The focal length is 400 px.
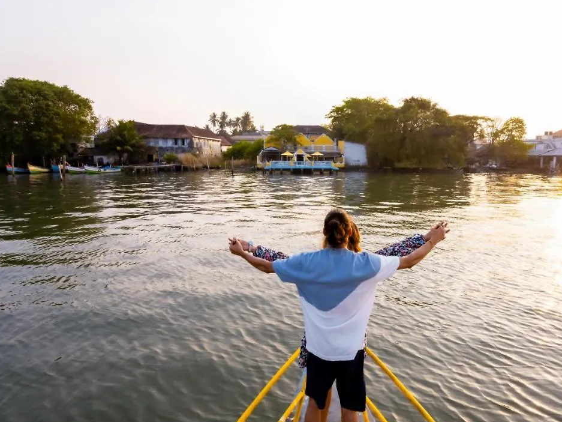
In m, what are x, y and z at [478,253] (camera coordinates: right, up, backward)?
(7.16, -1.55, -13.97)

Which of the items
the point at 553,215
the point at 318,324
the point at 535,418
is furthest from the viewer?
the point at 553,215

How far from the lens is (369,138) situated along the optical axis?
6933 cm

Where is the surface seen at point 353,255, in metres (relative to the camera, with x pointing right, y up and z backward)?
(0.53, -0.33, -2.88)

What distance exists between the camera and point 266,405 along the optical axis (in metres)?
5.82

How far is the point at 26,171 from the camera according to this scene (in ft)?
195

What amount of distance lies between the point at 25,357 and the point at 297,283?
674 centimetres

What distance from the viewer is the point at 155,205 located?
28.0m

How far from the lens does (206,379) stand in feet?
21.4

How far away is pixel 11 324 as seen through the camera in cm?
866

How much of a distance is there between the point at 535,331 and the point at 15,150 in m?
66.2

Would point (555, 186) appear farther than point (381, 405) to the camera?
Yes

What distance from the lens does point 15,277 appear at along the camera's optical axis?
11759 mm

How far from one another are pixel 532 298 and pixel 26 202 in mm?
30397

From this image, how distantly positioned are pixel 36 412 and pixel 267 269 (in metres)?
4.85

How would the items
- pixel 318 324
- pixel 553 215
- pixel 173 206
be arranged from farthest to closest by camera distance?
pixel 173 206, pixel 553 215, pixel 318 324

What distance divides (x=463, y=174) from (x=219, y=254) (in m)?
58.9

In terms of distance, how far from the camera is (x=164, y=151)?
245 ft

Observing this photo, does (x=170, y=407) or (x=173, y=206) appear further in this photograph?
(x=173, y=206)

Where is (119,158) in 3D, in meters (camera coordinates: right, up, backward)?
(-27.96, 8.92, -71.28)

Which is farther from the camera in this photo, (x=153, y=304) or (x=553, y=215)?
(x=553, y=215)

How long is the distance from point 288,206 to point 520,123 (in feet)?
205

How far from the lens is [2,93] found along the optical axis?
5546 centimetres
